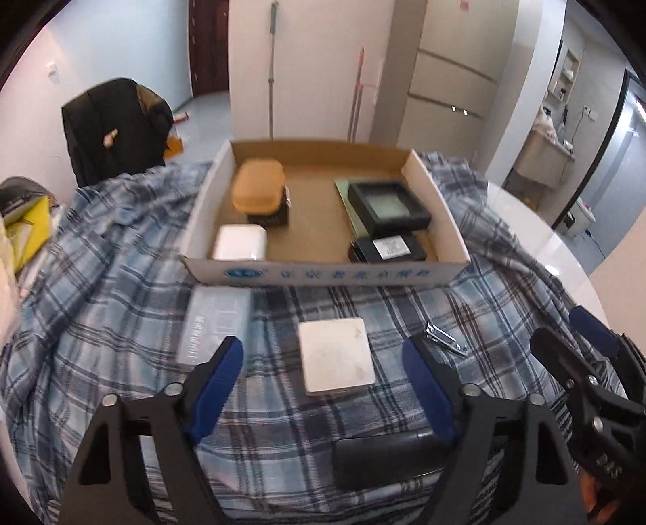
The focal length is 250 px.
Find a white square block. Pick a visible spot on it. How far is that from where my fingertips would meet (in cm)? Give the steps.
Where the fingertips would meet: at (322, 337), depth: about 13.1 cm
White square block: at (335, 349), depth: about 15.7 cm
Forward = object depth - fingertip depth = 15.7 - 13.1 = 2.6 cm
Right of the fingertips: about 0.8 cm
Down from the fingertips: about 1.5 cm
Distance = sqrt(forward^2 + right^2 + down^2) = sqrt(2.6^2 + 0.8^2 + 1.5^2) = 3.1 cm
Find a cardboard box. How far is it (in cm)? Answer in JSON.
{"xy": [306, 252], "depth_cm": 22.7}
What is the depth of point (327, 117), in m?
1.398
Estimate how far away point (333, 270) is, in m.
0.188
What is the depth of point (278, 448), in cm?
13.1
